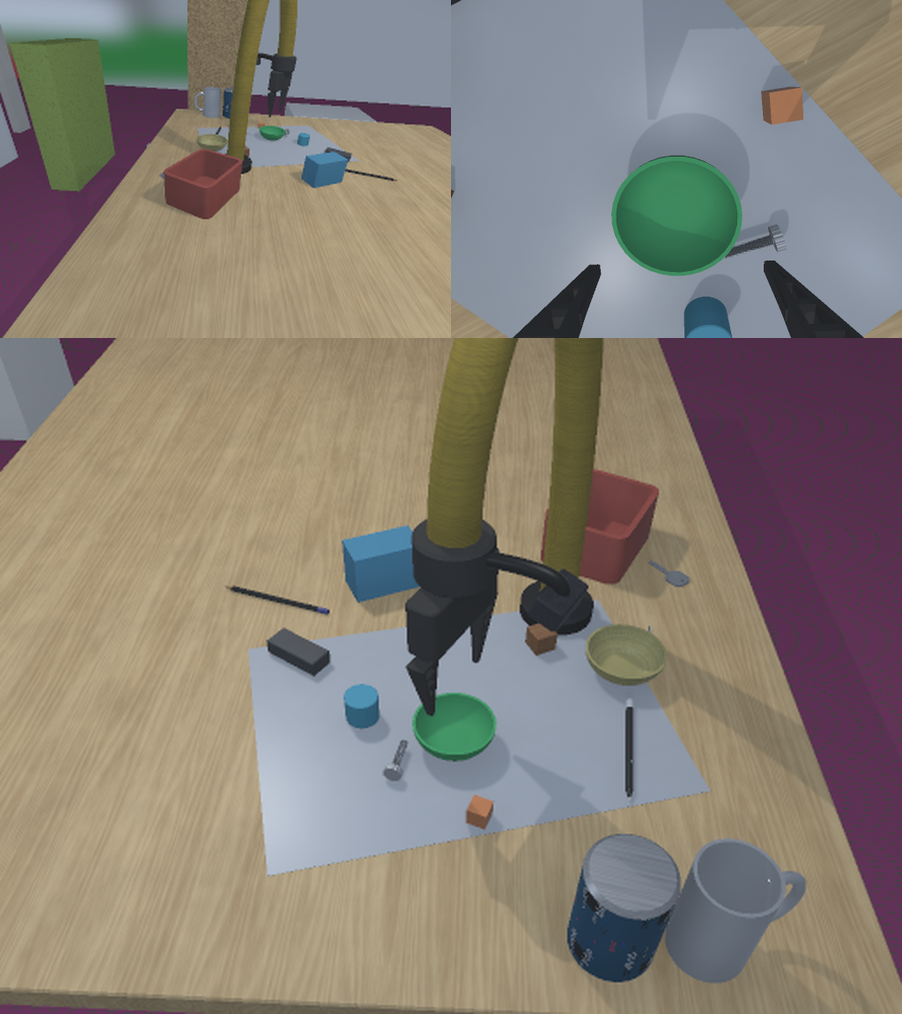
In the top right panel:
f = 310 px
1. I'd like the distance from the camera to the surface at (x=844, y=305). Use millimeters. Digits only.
261
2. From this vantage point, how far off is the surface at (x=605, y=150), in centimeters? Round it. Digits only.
22
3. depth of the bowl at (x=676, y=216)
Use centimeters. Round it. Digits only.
23
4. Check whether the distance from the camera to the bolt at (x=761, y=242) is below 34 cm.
Yes
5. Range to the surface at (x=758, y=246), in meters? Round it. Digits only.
0.23
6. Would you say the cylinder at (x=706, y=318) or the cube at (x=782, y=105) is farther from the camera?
cylinder
